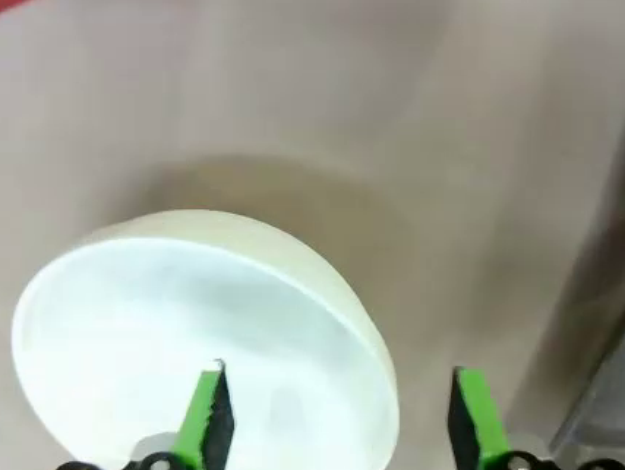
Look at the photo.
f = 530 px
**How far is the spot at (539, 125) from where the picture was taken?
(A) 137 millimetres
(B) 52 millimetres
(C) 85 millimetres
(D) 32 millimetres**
A

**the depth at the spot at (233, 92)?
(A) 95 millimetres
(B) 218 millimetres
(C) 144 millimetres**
C

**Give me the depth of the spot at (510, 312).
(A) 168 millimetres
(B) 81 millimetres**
A

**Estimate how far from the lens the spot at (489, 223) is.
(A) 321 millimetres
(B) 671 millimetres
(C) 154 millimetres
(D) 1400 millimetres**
C

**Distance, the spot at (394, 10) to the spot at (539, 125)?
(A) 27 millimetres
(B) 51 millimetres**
B

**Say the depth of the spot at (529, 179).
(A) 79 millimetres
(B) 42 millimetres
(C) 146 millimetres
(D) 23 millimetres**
C

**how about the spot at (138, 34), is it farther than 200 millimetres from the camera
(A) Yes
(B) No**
B

